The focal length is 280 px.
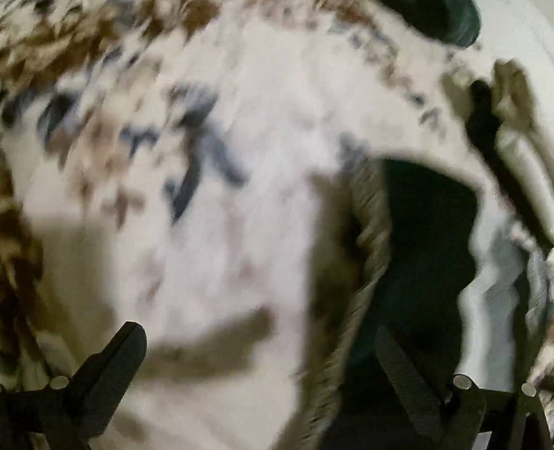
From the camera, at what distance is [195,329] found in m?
0.133

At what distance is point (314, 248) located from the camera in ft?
0.555

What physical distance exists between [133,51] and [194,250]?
0.545 ft

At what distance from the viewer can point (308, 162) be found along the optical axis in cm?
18.8

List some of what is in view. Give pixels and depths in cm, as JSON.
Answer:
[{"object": "small dark garment", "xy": [420, 261], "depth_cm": 16.1}, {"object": "white bedspread", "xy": [267, 126], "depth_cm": 18.3}]

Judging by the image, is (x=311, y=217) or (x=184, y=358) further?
(x=311, y=217)

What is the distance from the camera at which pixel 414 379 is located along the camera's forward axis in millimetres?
69

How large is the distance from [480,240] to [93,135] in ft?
1.095

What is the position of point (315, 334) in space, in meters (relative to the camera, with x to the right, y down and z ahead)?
(0.023, 0.064, 0.153)

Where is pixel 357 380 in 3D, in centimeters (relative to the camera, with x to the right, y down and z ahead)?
(4.9, 9.1, 14.1)

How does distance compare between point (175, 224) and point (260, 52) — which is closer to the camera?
point (175, 224)

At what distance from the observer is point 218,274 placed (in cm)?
14.6

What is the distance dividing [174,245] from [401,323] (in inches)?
5.60

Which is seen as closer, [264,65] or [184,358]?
[184,358]

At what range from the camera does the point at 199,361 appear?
0.129 meters

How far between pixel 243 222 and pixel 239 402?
104mm

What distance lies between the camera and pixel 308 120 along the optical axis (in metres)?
0.198

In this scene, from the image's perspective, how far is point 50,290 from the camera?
0.356ft
